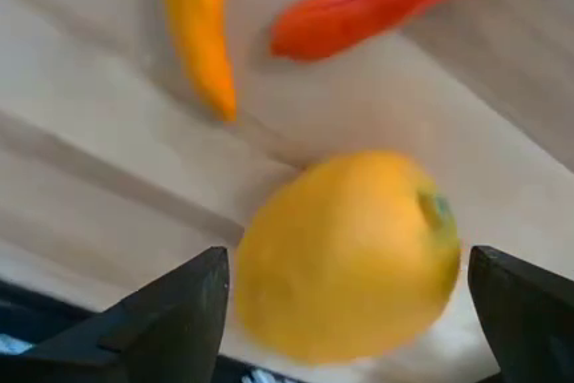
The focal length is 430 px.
With image rows numbered from the top starting at zero, is the row number of the orange-yellow fruit @ [348, 250] larger than that of the thin red pepper @ [366, 4]? Answer: yes
If each object's y is its pixel distance from the top edge of the image, which is farther from zero, the thin red pepper @ [366, 4] or the orange-yellow fruit @ [348, 250]? Answer: the orange-yellow fruit
